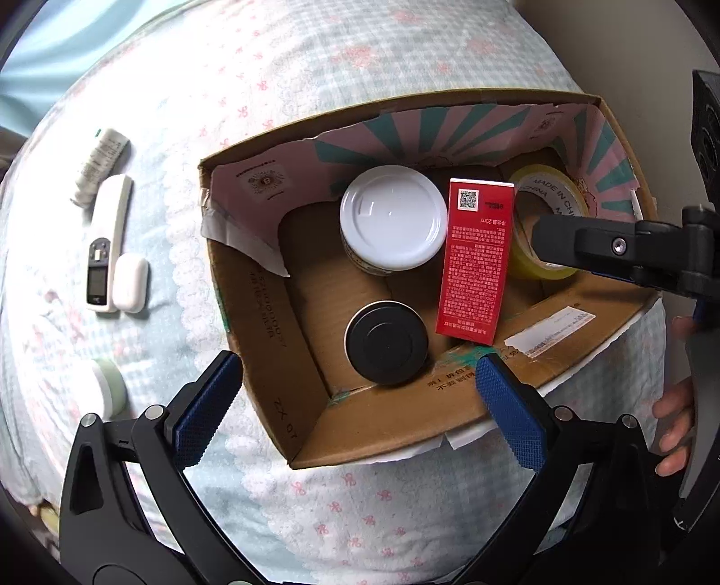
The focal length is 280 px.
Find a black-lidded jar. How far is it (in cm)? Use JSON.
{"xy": [386, 342], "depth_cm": 16.6}
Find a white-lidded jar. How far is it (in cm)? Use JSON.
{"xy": [393, 216], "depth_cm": 16.8}
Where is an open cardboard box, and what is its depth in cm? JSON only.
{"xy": [360, 423], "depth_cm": 14.3}
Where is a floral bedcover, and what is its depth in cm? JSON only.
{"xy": [315, 68], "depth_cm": 23.6}
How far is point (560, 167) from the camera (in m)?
0.220
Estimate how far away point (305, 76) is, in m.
0.236
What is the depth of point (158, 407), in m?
0.064
